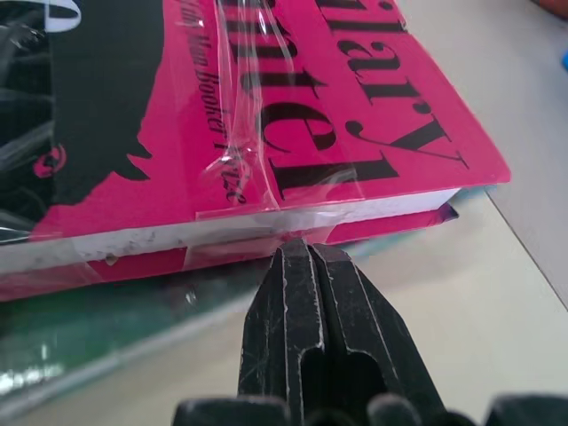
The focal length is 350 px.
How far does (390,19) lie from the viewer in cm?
17.5

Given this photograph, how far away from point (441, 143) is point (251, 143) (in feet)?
0.25

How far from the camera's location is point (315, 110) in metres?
0.12

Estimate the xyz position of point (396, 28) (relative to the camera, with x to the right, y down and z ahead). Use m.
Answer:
(0.057, -0.089, 0.169)

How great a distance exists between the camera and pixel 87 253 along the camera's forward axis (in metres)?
0.09

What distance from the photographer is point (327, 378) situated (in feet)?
0.20

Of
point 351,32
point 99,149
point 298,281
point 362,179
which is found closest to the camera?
point 298,281

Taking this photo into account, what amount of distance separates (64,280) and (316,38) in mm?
131

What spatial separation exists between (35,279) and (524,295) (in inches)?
8.46

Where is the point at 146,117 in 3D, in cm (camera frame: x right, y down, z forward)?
(-3.8, -2.7, 10.1)

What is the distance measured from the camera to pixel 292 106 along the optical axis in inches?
4.79

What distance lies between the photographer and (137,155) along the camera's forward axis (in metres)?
0.09

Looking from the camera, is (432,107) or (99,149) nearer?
(99,149)

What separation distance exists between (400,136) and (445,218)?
0.04m

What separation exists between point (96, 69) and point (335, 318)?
9.9 centimetres

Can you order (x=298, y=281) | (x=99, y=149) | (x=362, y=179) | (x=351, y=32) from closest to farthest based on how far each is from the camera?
(x=298, y=281) < (x=99, y=149) < (x=362, y=179) < (x=351, y=32)

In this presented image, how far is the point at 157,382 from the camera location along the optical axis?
109 millimetres

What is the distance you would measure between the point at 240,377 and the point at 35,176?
70 millimetres

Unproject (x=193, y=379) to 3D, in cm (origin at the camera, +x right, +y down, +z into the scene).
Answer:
(-2.8, 5.4, 11.2)

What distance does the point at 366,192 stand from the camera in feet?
0.39

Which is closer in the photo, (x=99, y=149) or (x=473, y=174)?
(x=99, y=149)

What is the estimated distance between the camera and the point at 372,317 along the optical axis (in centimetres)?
6.5
